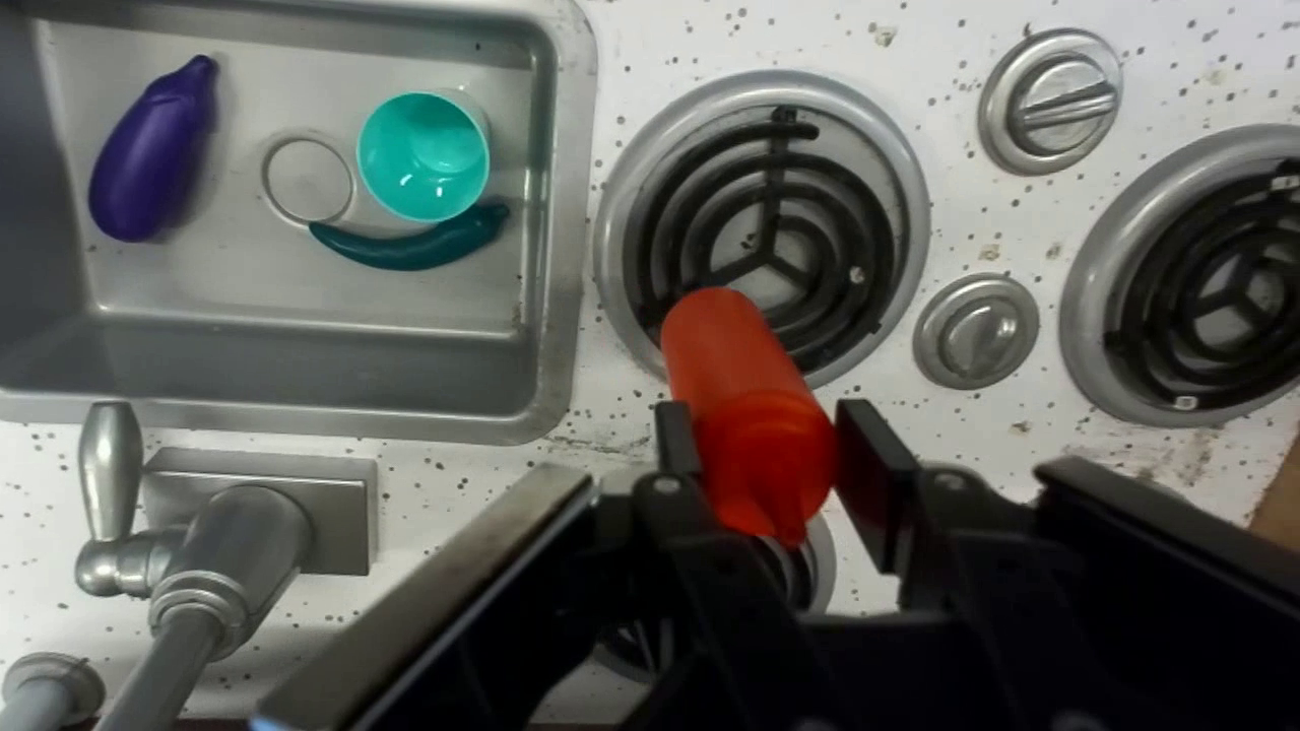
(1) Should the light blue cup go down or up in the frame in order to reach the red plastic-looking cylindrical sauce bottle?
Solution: Down.
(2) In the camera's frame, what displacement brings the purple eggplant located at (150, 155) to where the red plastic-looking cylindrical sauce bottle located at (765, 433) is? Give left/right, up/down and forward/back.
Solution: 0.238 m right, 0.105 m down and 0.161 m back.
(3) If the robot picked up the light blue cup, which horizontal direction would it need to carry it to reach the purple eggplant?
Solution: Left.
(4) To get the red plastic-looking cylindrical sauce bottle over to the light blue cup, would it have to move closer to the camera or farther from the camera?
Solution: Farther.
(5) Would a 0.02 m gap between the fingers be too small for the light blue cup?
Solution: Yes.
